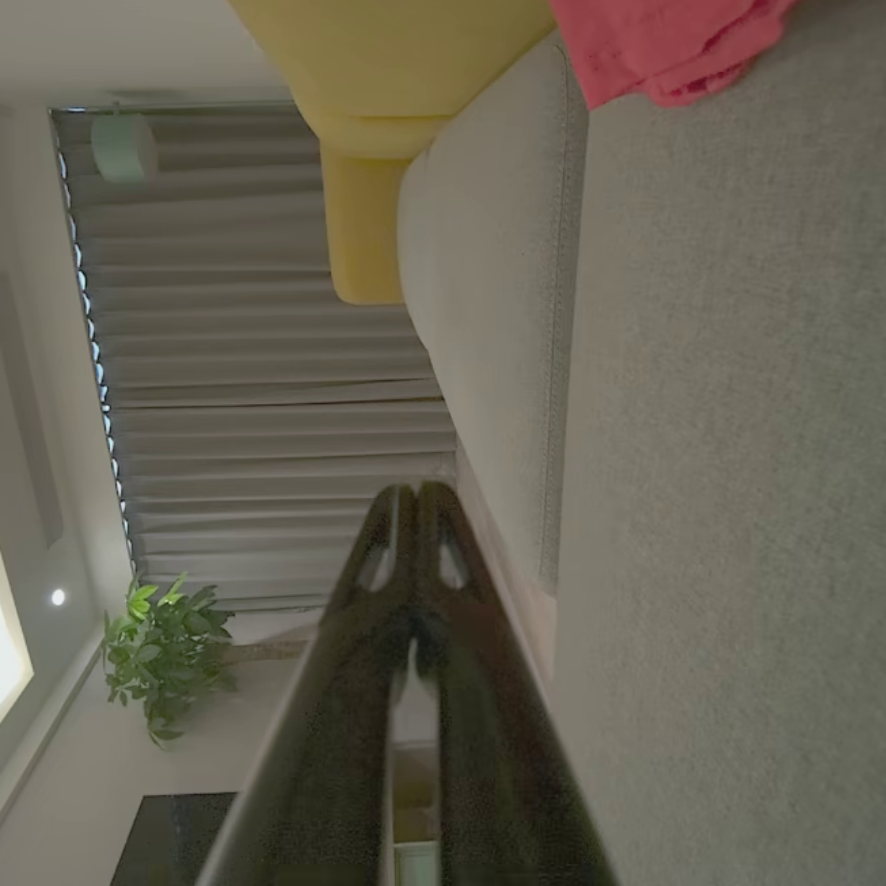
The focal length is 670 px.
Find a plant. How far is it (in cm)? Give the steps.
Position in the image: (164, 646)
Edges: (111, 701), (216, 609)
Span in the image = √((216 − 111)² + (701 − 609)²) = 140 px
Physical span ≈ 69.4 cm
Depth = focal length × physical span ÷ span in the image = 670 × 69.4 ÷ 140 = 332.1 cm
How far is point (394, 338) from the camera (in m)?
3.787
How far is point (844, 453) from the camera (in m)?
0.156
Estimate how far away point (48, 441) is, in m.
3.775
